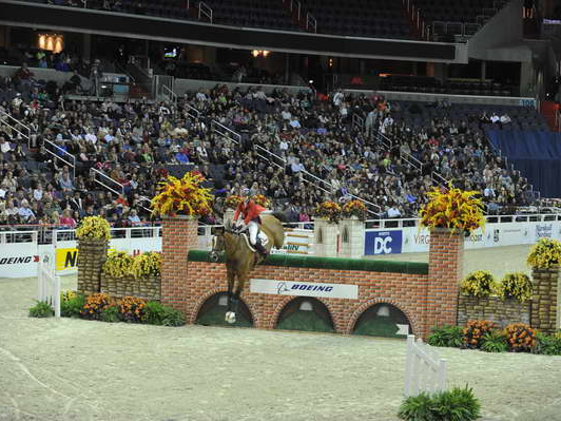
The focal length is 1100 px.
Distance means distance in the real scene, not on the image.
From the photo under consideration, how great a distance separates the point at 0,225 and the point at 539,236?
24.4 meters

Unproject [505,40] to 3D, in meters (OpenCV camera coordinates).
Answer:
(12.51, -9.44, 61.15)

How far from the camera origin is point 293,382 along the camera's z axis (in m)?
17.8

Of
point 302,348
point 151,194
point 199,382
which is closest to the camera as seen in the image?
point 199,382

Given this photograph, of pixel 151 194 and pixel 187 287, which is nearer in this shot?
pixel 187 287

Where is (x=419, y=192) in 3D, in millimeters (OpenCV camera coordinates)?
(5844, -756, 46355)

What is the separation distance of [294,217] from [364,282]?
53.7 ft

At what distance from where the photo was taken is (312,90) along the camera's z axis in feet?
179

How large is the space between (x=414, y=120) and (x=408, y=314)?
3381 cm

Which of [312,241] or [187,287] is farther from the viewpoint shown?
[312,241]

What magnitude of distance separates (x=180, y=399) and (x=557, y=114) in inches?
1851

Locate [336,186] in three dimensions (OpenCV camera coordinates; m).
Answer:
(2.22, -0.95, 43.29)

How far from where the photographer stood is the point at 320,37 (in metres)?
54.5

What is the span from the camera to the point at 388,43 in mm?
56354

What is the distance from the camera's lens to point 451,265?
21.2m

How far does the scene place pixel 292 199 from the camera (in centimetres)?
4056

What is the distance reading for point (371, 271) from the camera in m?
22.0

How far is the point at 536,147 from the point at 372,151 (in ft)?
34.6

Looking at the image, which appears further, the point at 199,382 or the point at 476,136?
the point at 476,136

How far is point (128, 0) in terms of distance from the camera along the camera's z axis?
49112 millimetres

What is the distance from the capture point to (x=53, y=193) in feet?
111

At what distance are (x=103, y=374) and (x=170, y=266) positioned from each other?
17.4 feet

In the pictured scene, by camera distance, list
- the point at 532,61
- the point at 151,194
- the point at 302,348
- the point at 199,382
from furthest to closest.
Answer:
the point at 532,61 → the point at 151,194 → the point at 302,348 → the point at 199,382
